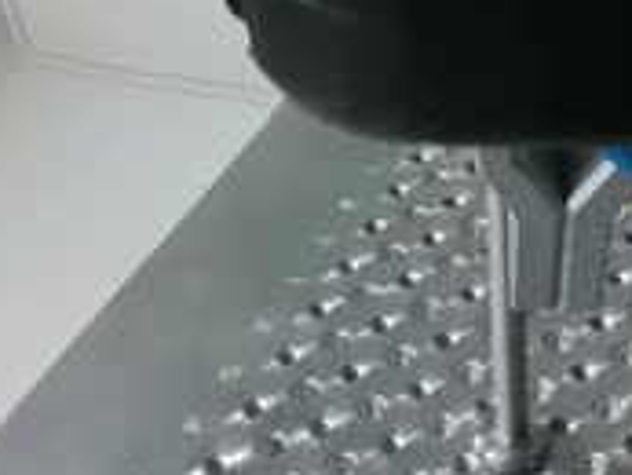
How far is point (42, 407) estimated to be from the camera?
31.8cm

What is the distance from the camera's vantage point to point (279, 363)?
12.63 inches

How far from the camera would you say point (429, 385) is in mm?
305

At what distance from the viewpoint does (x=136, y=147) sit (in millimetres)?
1640

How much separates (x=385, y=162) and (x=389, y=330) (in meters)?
0.082

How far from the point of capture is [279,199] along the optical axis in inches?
14.85

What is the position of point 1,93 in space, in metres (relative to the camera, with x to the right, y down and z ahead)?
(-0.479, -0.224, 1.798)

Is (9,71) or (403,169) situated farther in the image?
(9,71)

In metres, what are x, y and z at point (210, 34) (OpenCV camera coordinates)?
(-0.152, -0.295, 1.643)

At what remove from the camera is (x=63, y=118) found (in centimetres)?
172.3

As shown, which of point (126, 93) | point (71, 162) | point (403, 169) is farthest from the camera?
point (126, 93)

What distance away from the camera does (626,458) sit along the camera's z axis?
275mm

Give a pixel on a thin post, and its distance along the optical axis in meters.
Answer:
(513, 385), 0.263 meters

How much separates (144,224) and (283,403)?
1.223 meters

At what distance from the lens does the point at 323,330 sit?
0.326m

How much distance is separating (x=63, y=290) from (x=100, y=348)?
3.695ft

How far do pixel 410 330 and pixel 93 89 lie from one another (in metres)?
1.518

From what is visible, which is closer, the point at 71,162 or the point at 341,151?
the point at 341,151
